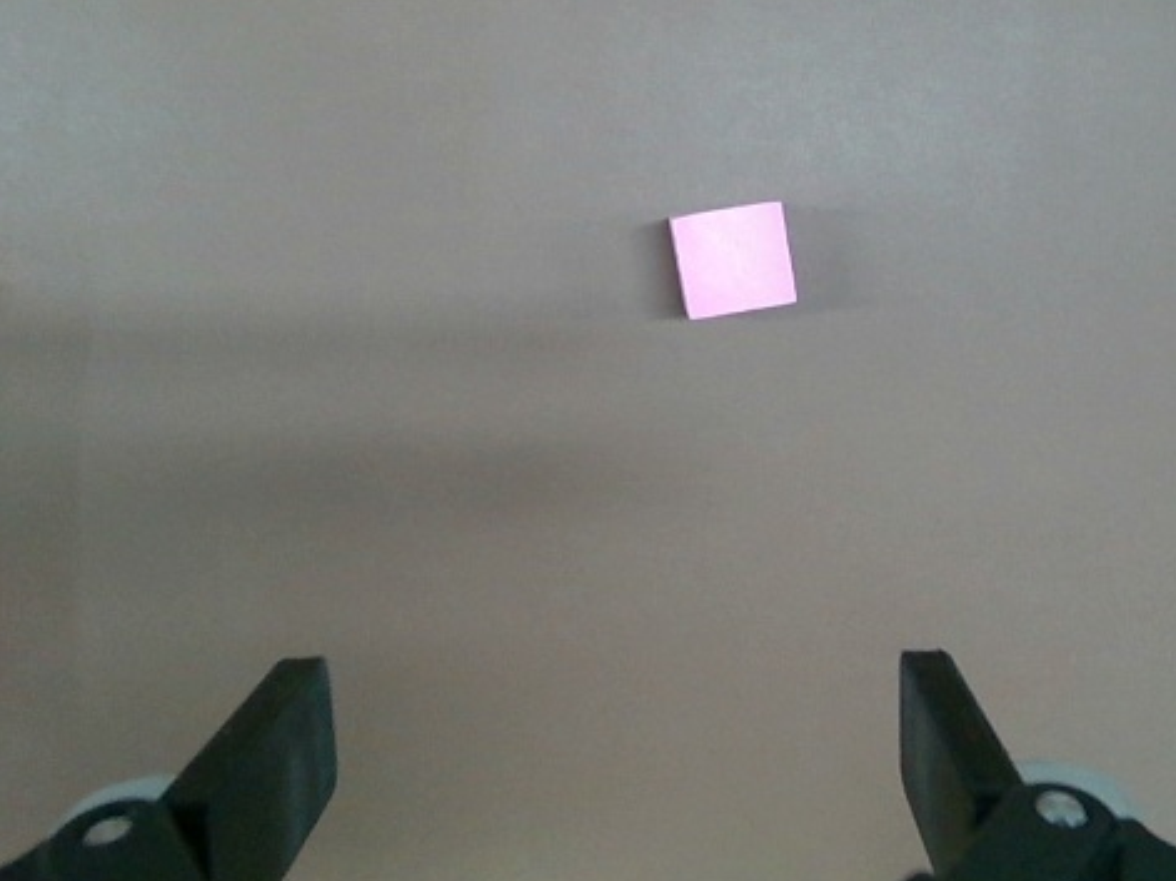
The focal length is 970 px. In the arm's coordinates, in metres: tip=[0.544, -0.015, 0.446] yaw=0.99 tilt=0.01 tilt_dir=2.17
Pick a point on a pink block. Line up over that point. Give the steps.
Pink block: at (735, 263)
Going straight down, the gripper lands at: (656, 333)
Error right in the picture: about 0.046 m
Error up in the picture: about 0.047 m
Picture right, in the arm's axes = (cos(yaw), sin(yaw)) = (cos(0.99), sin(0.99)) = (0.549, 0.836)
Picture up, in the arm's axes = (-sin(yaw), cos(yaw)) = (-0.836, 0.549)
Move = error right * picture right + error up * picture up = 0.046 * (0.549, 0.836) + 0.047 * (-0.836, 0.549) = (-0.014, 0.064) m
Goal = tip + move = (0.544, -0.015) + (-0.014, 0.064) = (0.530, 0.049) m
Length of the move = sqrt((-0.014)^2 + 0.064^2) = 0.066 m
Lined up already (within 0.02 m)? 0.066 >= 0.02, so no
